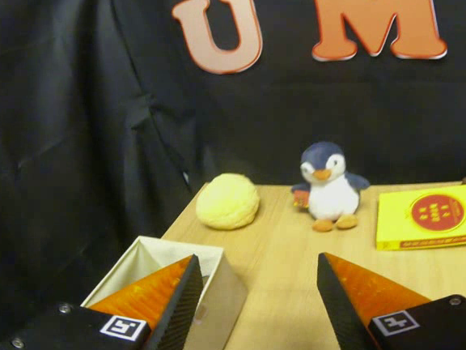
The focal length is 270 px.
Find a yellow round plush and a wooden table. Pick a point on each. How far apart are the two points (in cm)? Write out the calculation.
Yellow round plush: at (226, 201), depth: about 63.0 cm
Wooden table: at (289, 335), depth: about 36.1 cm
Difference in the image plane: about 26.8 cm
Depth difference = 63.0 - 36.1 = 26.9 cm
Distance = sqrt(difference in the image plane^2 + depth difference^2) = sqrt(26.8^2 + 26.9^2) = 38.0 cm
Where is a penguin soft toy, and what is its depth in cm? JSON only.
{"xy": [328, 185], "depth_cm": 57.8}
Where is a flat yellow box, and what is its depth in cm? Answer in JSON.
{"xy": [433, 217], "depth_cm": 47.5}
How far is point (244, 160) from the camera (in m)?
1.01
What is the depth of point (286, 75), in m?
0.77
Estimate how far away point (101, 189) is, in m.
0.78
